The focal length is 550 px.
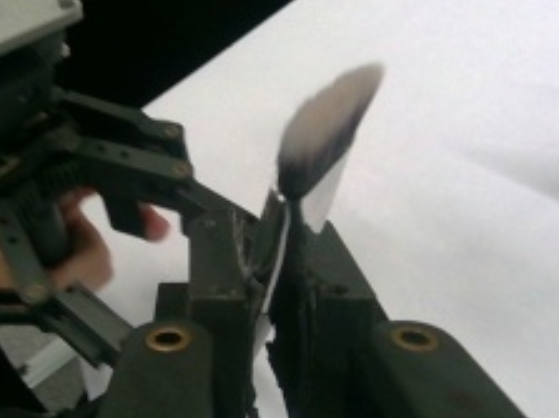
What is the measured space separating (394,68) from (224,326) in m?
0.362

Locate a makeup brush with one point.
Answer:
(324, 128)

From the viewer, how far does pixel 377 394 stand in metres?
0.068

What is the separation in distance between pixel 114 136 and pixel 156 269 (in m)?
0.157

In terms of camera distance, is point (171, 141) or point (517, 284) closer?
point (171, 141)

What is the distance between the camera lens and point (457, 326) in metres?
0.248

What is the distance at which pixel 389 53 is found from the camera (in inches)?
16.73

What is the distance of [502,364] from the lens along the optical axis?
0.229 meters

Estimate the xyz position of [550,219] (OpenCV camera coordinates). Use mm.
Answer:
(123, 5, 269)

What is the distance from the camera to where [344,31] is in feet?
1.569

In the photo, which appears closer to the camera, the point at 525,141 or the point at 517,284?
the point at 517,284

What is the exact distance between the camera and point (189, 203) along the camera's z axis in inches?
7.65

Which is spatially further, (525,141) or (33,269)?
(525,141)

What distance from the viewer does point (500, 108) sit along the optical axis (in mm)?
336

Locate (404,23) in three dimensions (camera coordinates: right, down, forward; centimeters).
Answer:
(9.5, -14.4, 44.6)

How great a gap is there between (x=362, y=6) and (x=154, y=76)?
0.493 metres

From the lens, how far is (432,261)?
279mm

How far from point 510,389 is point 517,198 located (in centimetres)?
10.2
